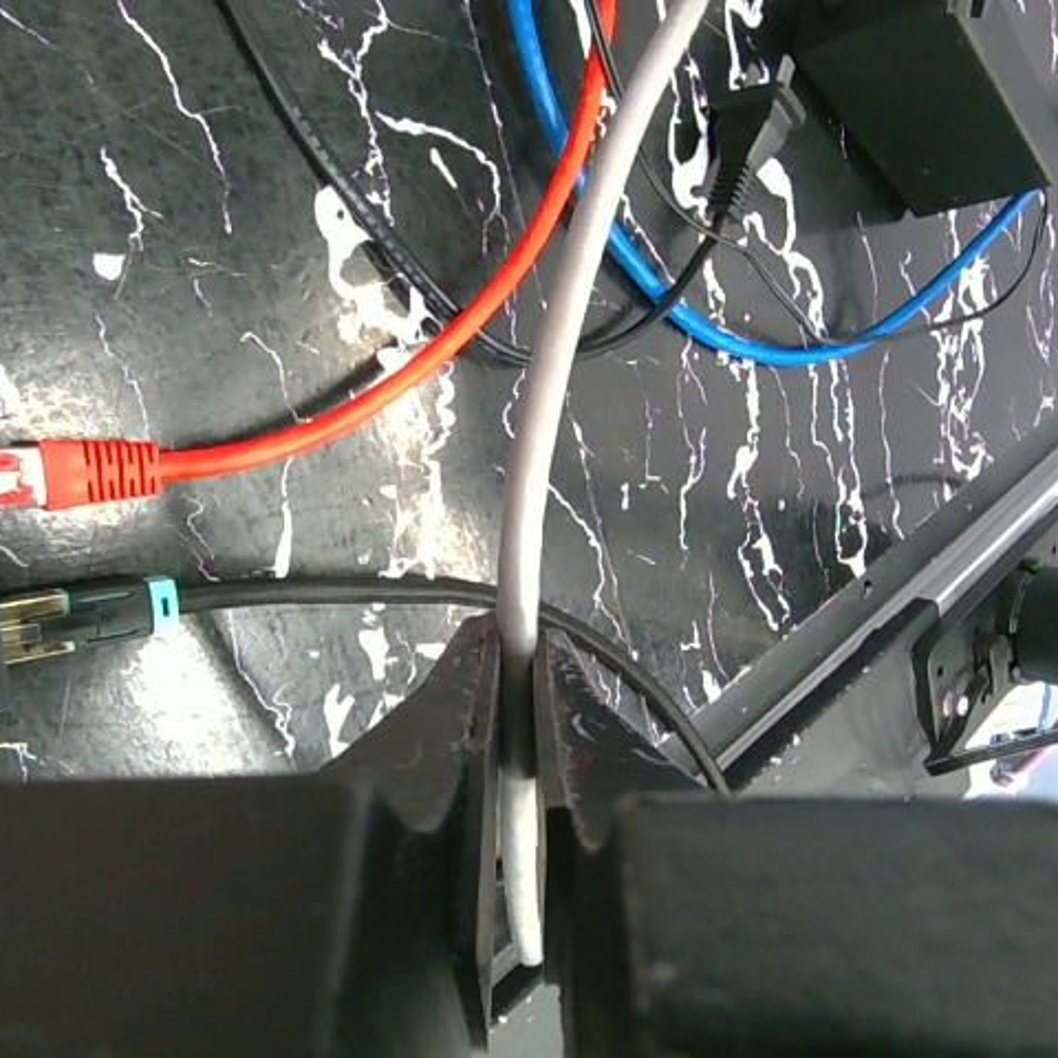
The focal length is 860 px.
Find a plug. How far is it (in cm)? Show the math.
Position in the image: (754, 122)
Endpoints: (712, 185), (792, 64)
Size in the image = sqrt((792 - 712)**2 + (185 - 64)**2) = 145 px
Physical size ~ 4.8 cm
Distance = focal length * physical size / size in the image = 860 * 4.8 / 145 = 28.5 cm
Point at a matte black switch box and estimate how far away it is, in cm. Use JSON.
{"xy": [944, 89], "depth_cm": 30.2}
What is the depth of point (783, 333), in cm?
32.8
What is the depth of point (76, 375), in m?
0.178
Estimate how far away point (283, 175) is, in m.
0.201
